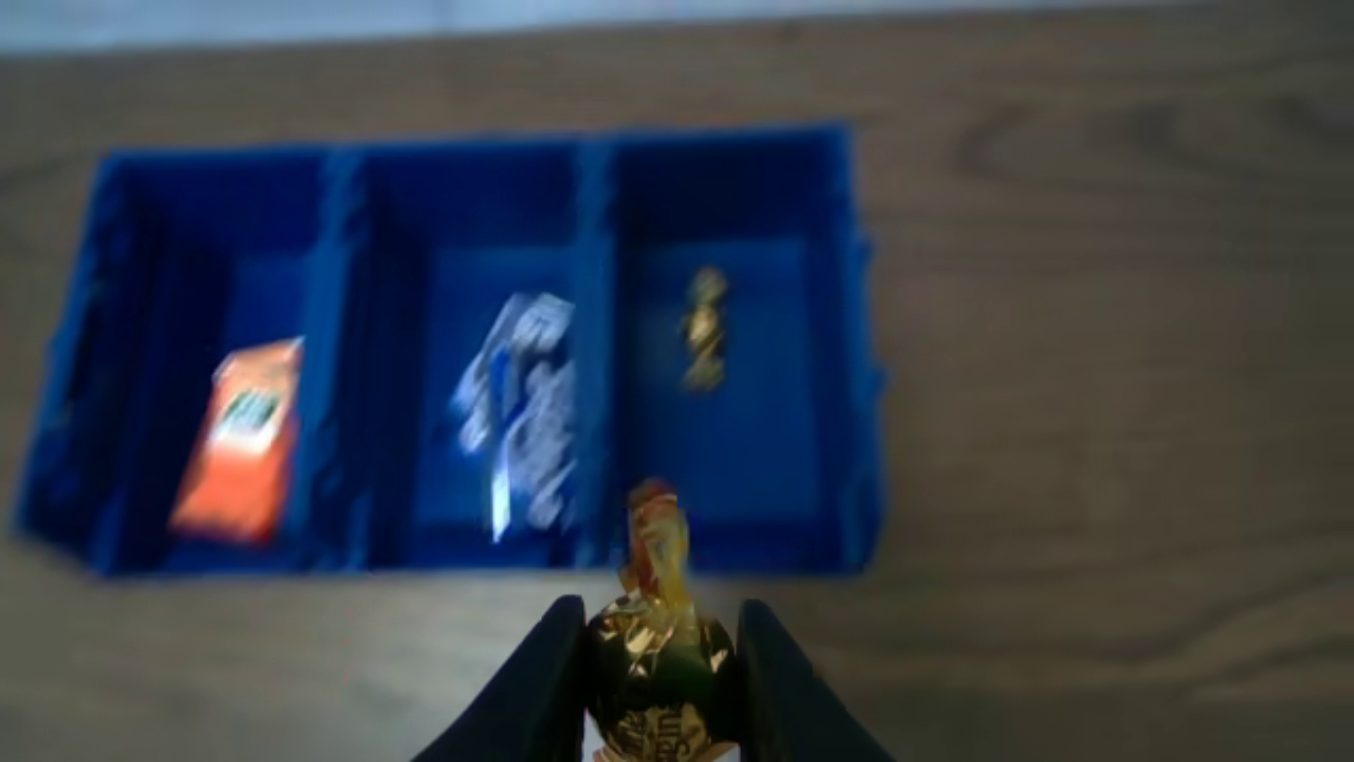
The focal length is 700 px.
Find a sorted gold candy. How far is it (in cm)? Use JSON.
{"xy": [703, 324], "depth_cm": 32.6}
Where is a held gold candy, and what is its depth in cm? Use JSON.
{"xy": [661, 633], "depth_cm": 8.5}
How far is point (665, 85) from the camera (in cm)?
37.6
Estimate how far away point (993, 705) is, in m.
0.284
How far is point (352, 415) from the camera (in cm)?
26.0
